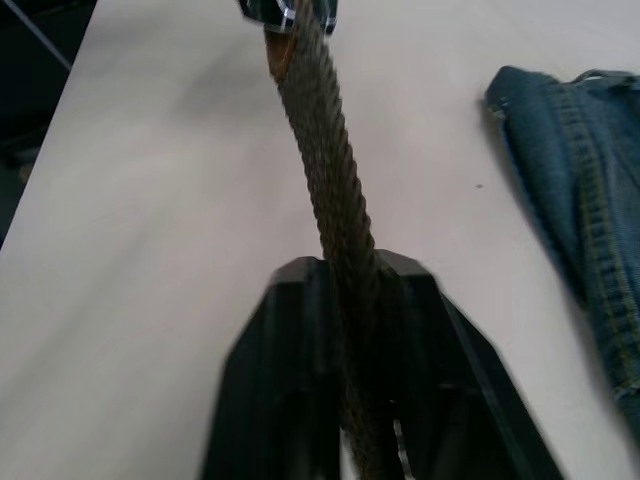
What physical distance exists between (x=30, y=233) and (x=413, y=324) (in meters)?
0.212

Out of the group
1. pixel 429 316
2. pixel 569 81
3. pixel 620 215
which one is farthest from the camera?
pixel 569 81

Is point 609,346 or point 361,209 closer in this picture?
point 361,209

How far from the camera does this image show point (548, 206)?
0.667 feet

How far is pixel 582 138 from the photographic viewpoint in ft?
0.737

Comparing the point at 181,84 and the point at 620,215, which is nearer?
the point at 620,215

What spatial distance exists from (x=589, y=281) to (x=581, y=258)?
0.013 metres

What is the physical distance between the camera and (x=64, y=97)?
0.881 ft

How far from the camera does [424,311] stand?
0.215 ft

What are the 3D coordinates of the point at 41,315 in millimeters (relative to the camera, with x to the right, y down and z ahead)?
(-122, 35, 172)

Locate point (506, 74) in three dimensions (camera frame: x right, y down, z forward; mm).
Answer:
(125, -106, 254)

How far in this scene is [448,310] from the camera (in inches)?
2.64

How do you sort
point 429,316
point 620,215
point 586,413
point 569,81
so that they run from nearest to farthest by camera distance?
point 429,316
point 586,413
point 620,215
point 569,81

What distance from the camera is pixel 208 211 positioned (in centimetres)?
20.5

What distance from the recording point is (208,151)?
0.231 metres

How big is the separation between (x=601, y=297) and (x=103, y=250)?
9.28 inches

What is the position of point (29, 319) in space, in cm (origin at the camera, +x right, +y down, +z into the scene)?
(-12.6, 3.7, 17.1)

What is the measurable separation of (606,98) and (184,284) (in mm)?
276

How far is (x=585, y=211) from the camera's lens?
0.649 ft

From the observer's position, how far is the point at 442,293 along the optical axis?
7.1 cm

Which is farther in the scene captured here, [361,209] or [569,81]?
[569,81]

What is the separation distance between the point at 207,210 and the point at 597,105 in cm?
24.2

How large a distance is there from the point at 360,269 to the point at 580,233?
0.170m
